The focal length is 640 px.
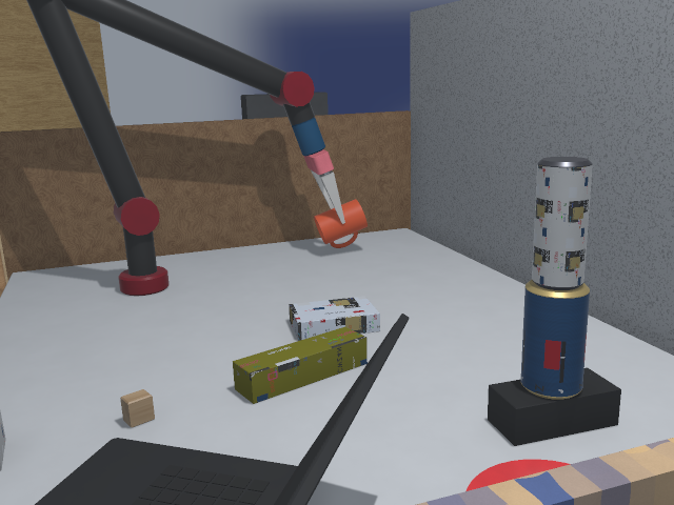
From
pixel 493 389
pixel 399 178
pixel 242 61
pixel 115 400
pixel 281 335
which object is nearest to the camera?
pixel 493 389

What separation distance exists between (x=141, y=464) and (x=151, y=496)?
0.196ft

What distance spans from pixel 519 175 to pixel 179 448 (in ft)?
2.720

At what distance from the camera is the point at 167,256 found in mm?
1500

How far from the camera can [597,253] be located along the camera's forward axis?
3.440 ft

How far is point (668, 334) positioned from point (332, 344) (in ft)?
1.604

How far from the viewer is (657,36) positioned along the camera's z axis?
0.886 m

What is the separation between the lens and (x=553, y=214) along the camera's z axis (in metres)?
0.650

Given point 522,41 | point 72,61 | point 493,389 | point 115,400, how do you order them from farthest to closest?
point 522,41
point 72,61
point 115,400
point 493,389

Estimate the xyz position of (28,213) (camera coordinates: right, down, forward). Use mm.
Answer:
(-666, -85, 1389)

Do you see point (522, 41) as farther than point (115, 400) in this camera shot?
Yes

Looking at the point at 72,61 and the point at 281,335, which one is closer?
the point at 281,335

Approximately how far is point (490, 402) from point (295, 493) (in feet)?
1.486

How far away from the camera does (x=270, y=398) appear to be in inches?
32.05

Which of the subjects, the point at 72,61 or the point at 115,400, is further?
the point at 72,61

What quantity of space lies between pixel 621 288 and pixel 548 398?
39.1cm

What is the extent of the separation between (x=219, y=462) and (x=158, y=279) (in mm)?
635

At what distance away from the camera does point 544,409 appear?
0.691 metres

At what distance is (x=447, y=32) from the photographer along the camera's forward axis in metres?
1.423

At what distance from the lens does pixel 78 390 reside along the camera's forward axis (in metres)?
0.852

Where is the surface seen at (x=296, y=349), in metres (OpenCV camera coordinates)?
(-0.054, 0.130, 0.856)

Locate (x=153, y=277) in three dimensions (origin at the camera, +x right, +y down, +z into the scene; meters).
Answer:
(-0.350, 0.047, 1.225)

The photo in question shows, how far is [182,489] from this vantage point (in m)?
0.616
